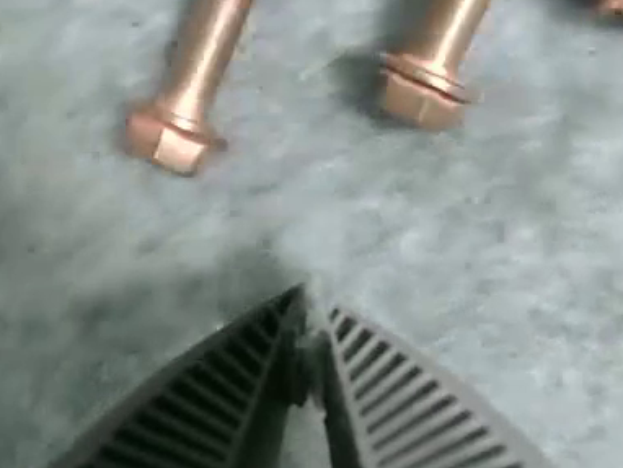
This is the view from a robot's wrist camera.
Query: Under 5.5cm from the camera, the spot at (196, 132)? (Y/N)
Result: N
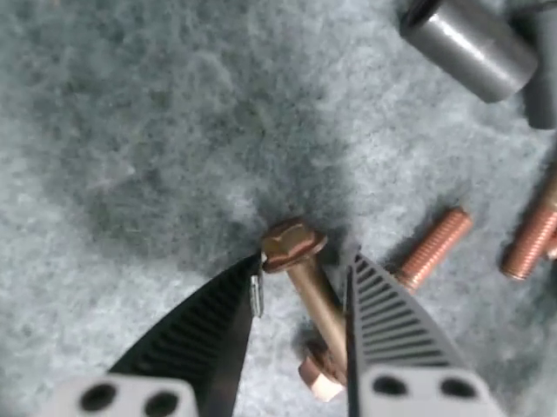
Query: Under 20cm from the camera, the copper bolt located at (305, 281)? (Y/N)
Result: Y
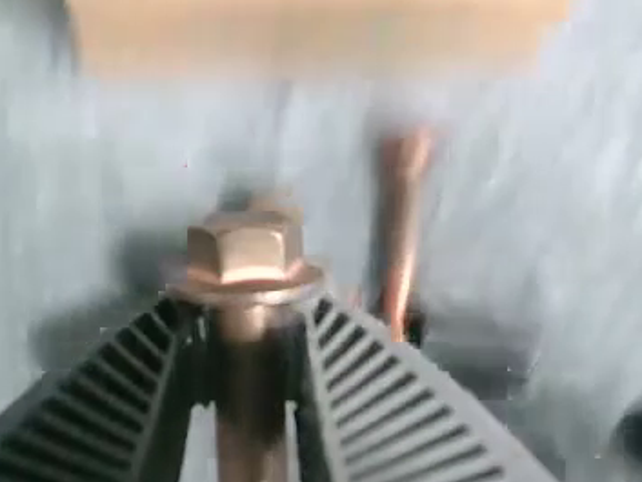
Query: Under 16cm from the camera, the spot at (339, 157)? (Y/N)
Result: N
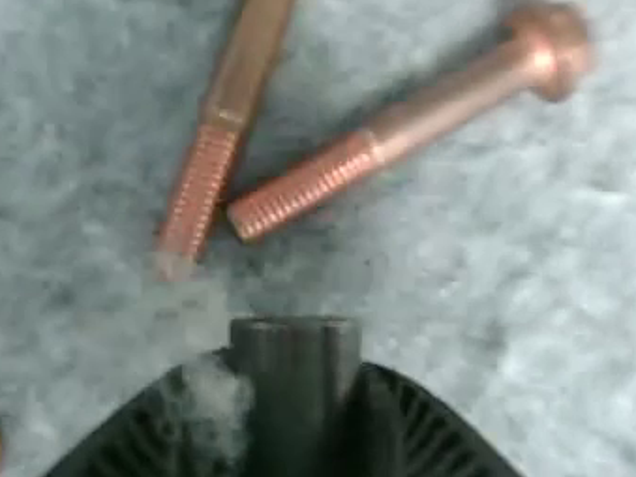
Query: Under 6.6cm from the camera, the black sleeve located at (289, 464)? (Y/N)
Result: N
